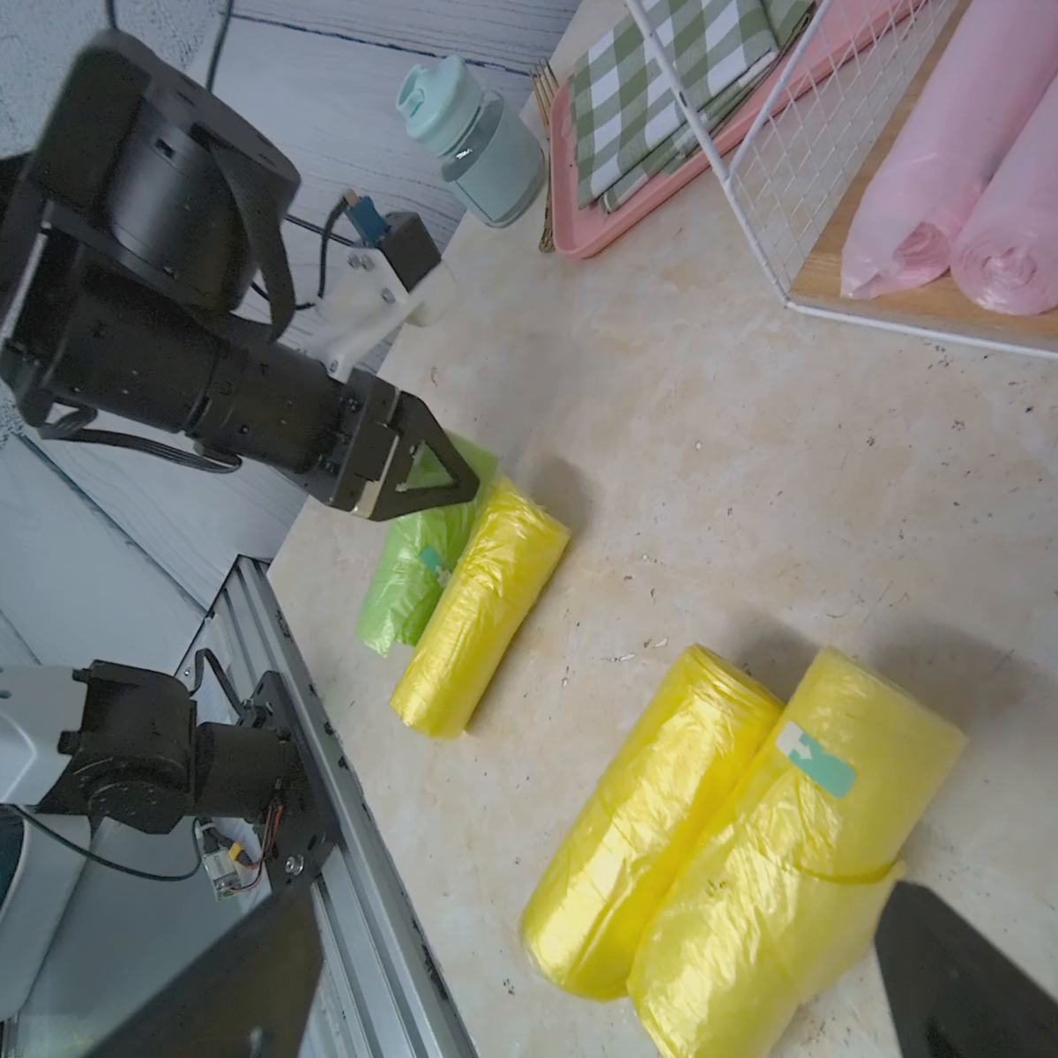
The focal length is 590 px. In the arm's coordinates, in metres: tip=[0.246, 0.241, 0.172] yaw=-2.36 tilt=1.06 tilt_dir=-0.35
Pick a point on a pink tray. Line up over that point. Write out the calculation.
Pink tray: pixel (588, 229)
Spot straight below the gripper: (840, 886)
Offset right in the image ~ -0.128 m
Offset up in the image ~ 0.405 m
Image right, in the arm's axes = (cos(yaw), sin(yaw)) = (cos(-2.36), sin(-2.36)) = (-0.710, -0.704)
Image up, in the arm's axes = (-sin(yaw), cos(yaw)) = (0.704, -0.710)
Move = offset right * image right + offset up * image up = -0.128 * (-0.710, -0.704) + 0.405 * (0.704, -0.710) = (0.376, -0.197) m
Goal = tip + move = (0.246, 0.241) + (0.376, -0.197) = (0.622, 0.044) m
Distance to move = sqrt(0.376**2 + (-0.197)**2) = 0.424 m
Lined up before the move (within 0.02 m)? 0.424 >= 0.02, so no
